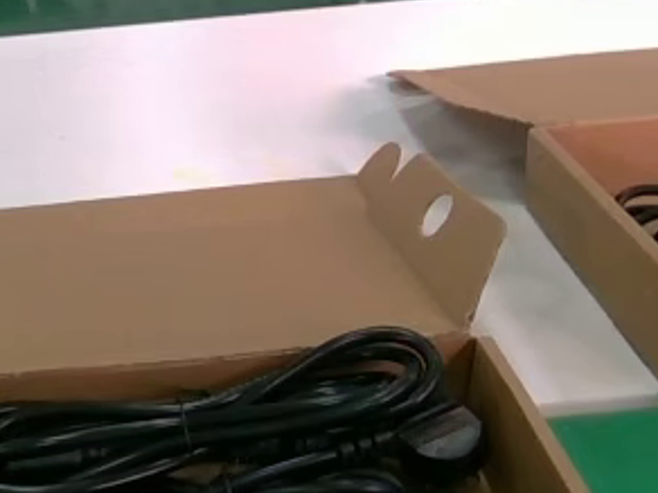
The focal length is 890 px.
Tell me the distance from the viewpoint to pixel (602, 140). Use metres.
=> 0.554 m.
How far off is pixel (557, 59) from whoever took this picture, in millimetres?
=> 716 mm.
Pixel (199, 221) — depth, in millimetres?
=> 520 mm.
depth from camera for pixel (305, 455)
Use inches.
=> 14.0 in.
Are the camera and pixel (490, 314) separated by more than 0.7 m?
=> No.
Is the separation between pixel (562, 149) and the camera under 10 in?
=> No.
